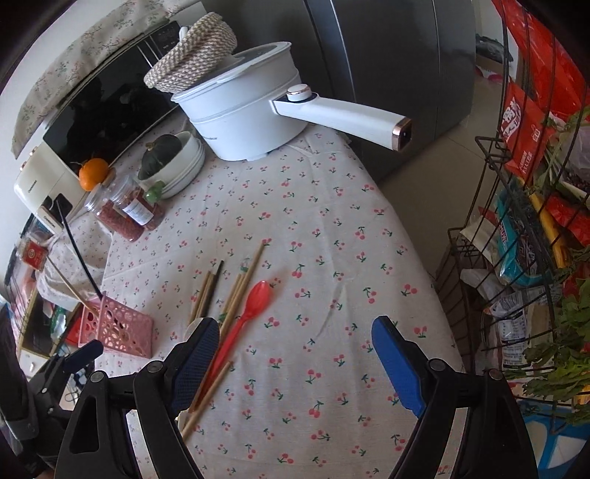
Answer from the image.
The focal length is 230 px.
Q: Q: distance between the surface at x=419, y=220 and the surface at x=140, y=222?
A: Approximately 69.4 cm
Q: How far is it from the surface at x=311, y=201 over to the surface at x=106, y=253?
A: Approximately 70.1 cm
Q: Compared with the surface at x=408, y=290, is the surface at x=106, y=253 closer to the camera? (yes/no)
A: No
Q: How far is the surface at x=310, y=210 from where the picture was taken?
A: Approximately 30.0 cm
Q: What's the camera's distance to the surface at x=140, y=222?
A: Approximately 36.7 cm
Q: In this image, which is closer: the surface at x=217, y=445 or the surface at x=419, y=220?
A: The surface at x=217, y=445
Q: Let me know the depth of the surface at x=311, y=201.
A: Approximately 30.7 cm
